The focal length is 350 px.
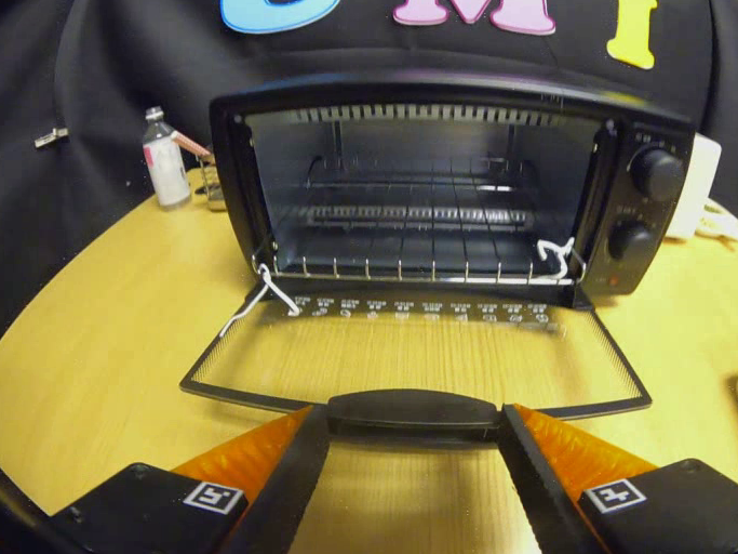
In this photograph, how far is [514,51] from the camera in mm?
565

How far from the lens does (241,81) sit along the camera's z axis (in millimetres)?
627

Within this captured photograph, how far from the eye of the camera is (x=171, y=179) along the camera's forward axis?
46.7cm

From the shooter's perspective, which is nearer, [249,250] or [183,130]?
[249,250]

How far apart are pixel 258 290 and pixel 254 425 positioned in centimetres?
11.7

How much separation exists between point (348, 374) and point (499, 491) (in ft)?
0.430

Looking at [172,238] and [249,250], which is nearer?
[249,250]

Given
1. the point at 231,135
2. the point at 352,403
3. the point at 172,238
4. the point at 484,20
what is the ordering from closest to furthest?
the point at 352,403, the point at 231,135, the point at 172,238, the point at 484,20

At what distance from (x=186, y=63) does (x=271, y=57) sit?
0.207 m

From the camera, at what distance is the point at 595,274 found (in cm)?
23.4

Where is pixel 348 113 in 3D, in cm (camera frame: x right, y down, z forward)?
(-1.4, -10.7, 18.3)

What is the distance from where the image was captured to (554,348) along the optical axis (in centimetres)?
22.9

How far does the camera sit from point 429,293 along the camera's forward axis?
0.906 ft

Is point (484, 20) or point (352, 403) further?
point (484, 20)

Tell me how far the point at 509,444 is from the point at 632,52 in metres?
0.978

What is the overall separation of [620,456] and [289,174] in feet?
0.965

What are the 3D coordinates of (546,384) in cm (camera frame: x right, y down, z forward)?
(11.6, 8.4, 20.4)

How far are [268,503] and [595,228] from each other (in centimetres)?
25.8

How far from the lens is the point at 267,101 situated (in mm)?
180

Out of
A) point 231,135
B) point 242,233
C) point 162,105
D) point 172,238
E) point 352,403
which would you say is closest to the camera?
point 352,403

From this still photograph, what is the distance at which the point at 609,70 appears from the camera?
1.797 feet

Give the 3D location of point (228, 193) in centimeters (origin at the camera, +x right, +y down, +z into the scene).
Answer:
(-10.1, -6.6, 23.0)

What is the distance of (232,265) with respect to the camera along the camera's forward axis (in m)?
0.363
